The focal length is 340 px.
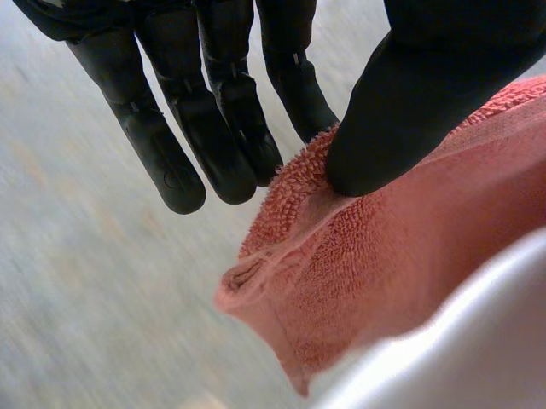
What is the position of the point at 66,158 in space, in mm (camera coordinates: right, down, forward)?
(-342, -80, 547)

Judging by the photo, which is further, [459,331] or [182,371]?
[182,371]

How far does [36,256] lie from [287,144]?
45.0 centimetres

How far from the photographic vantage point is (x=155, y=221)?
0.552m

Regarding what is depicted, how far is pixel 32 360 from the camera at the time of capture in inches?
19.17

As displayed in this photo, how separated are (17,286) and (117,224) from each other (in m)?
0.167

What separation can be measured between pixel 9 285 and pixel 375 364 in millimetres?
568

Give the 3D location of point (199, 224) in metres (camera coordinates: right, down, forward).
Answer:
(-0.125, 0.029, 0.563)

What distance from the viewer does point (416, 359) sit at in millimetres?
449

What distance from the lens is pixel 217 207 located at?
57.4 cm

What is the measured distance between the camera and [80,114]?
1.853 feet

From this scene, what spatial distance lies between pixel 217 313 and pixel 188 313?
0.046 m

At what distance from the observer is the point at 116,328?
51.3 cm

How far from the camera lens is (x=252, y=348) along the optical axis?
0.540 meters

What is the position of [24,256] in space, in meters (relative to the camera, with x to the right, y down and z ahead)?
(-0.384, 0.075, 0.511)

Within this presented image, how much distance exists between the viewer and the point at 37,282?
1.663 ft

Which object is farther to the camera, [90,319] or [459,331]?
[90,319]

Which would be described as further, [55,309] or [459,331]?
[55,309]

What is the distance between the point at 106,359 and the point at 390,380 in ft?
1.360

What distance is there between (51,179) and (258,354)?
1.437 feet

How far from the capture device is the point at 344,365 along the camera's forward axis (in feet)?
1.828
